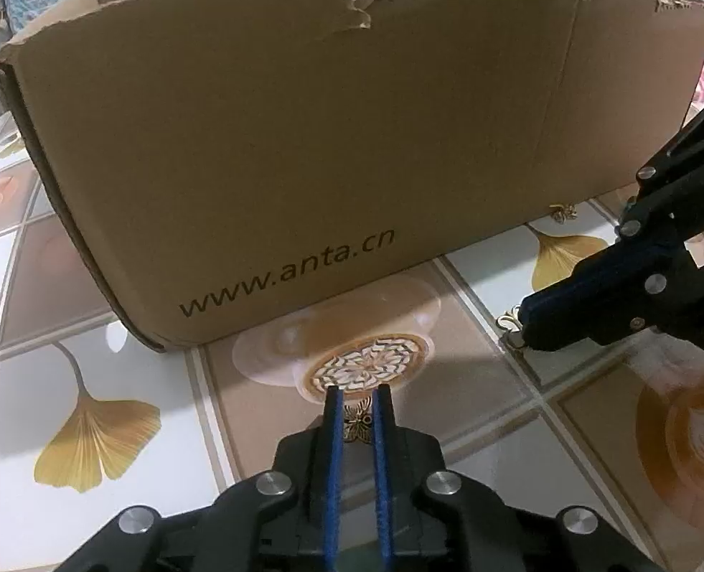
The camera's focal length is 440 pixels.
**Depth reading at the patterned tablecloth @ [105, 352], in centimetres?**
15.1 cm.

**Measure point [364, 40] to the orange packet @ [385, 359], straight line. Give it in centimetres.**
No orange packet in view, so I can't say.

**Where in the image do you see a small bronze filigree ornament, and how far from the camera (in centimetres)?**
[357, 427], 13.1 cm

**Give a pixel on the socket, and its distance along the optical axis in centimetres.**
I can't see the socket here.

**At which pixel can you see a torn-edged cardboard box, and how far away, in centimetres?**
[320, 158], 11.8 cm

